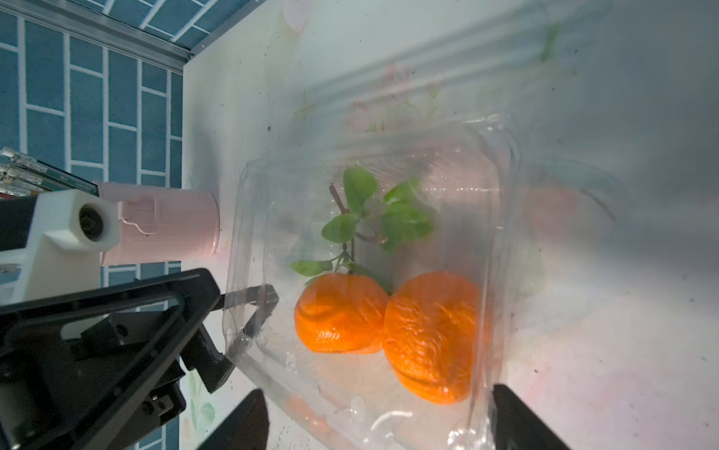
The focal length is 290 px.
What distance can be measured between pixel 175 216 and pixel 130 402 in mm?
293

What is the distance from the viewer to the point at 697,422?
0.341 ft

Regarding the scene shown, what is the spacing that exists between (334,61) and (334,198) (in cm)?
10.8

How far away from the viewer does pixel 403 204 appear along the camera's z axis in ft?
0.64

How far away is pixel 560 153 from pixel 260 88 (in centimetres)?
30.2

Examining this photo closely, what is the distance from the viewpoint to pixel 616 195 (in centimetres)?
12.3

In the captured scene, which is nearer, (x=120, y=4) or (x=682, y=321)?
(x=682, y=321)

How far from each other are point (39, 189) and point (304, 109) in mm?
253

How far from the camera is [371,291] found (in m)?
0.17

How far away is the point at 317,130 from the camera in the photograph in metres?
0.26

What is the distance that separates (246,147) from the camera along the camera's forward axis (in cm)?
34.8

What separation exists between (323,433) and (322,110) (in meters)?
0.26

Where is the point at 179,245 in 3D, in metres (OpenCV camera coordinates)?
(-0.223, 0.025, 0.368)

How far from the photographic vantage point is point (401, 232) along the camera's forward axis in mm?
192

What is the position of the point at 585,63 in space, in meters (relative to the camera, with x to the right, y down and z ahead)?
(0.106, -0.070, 0.132)

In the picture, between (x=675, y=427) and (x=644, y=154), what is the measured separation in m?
0.10

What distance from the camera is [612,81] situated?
0.411 feet

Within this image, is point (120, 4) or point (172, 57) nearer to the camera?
point (120, 4)

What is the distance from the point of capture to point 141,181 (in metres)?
0.51

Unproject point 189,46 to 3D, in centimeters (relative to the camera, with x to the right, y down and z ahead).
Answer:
(-27.6, -27.0, 49.0)

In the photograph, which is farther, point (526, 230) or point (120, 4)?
point (120, 4)

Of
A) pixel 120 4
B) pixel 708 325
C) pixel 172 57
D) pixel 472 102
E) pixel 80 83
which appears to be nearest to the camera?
pixel 708 325

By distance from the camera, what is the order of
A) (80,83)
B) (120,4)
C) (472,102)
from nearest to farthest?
(472,102) → (120,4) → (80,83)
